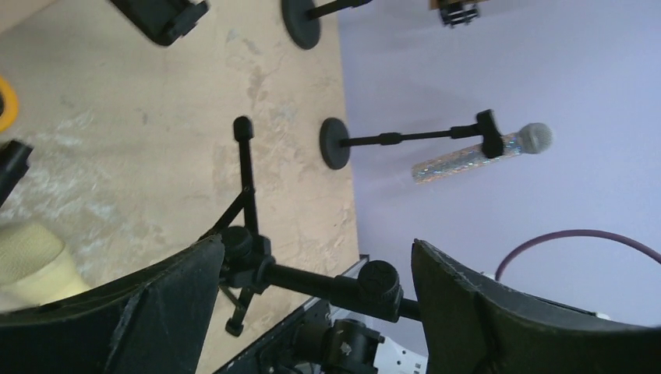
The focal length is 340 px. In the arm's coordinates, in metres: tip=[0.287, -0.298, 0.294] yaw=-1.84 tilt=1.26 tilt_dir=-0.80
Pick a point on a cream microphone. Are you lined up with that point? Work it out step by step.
Cream microphone: at (40, 276)
Where the gripper would land if lowered vertically: (54, 235)
Gap right in the picture ≈ -0.022 m
Gap up in the picture ≈ -0.031 m
Picture right, in the arm's axes = (cos(yaw), sin(yaw)) = (cos(-1.84), sin(-1.84)) = (-0.266, -0.964)
Picture up, in the arm's axes = (-sin(yaw), cos(yaw)) = (0.964, -0.266)
Move = gap right × picture right + gap up × picture up = -0.022 × (-0.266, -0.964) + (-0.031) × (0.964, -0.266) = (-0.024, 0.029) m
New position = tip + move = (0.287, -0.298) + (-0.024, 0.029) = (0.263, -0.269) m
Distance to move = √((-0.024)² + 0.029²) = 0.038 m
Lined up (within 0.02 m)? 0.038 ≥ 0.02, so no
